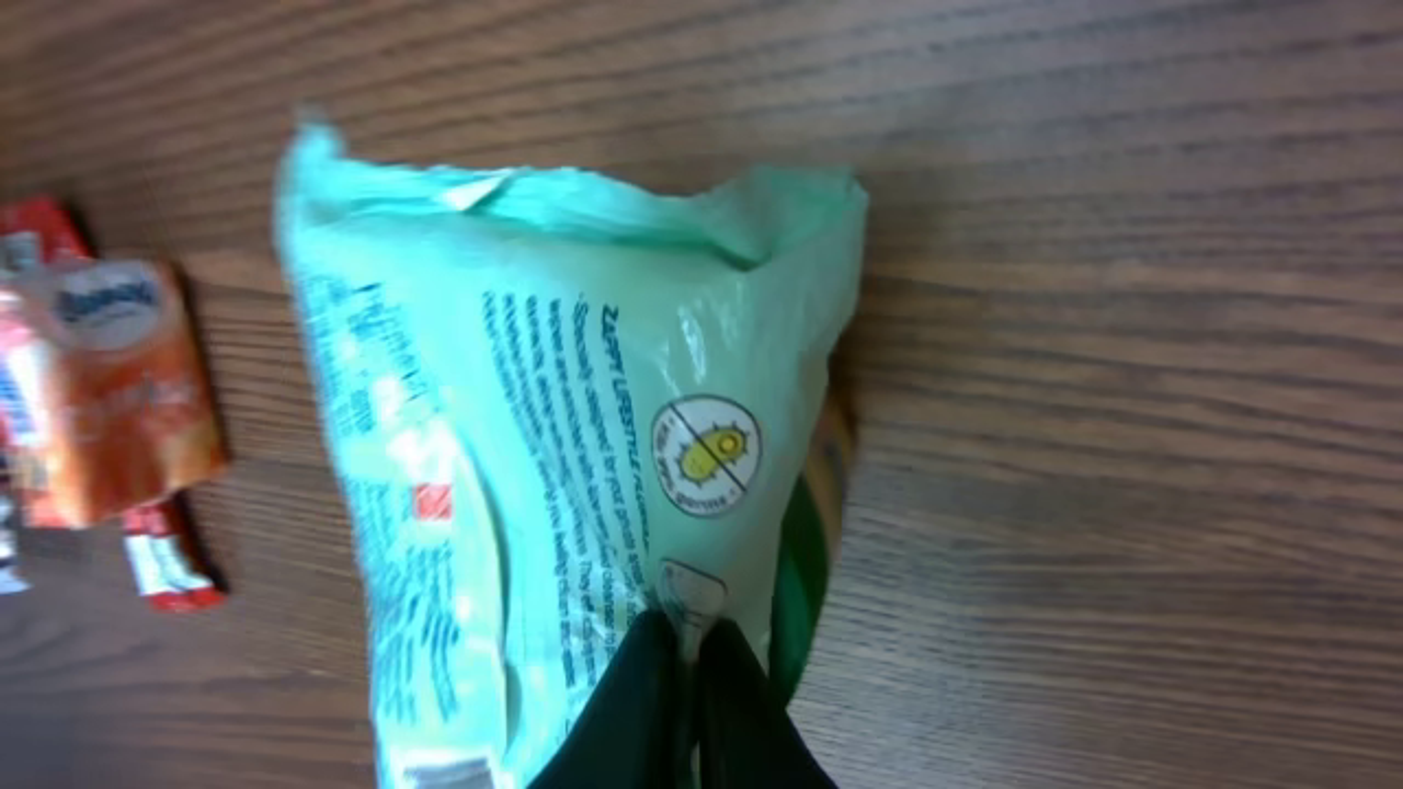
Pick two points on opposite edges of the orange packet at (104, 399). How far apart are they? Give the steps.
Physical span ≈ 7.5 cm
Opposite edges: (71, 266), (131, 507)
Span in pixels = sqrt((131 - 71)^2 + (507 - 266)^2) = 248 px
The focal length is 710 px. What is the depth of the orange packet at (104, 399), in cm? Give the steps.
Depth = focal length * physical span / span in pixels = 710 * 7.5 / 248 = 21.5 cm
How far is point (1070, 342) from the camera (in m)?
0.17
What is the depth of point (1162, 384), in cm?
16.3
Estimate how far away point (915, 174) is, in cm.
16.6
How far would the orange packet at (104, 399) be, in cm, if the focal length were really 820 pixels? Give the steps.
Depth = focal length * physical span / span in pixels = 820 * 7.5 / 248 = 24.8 cm
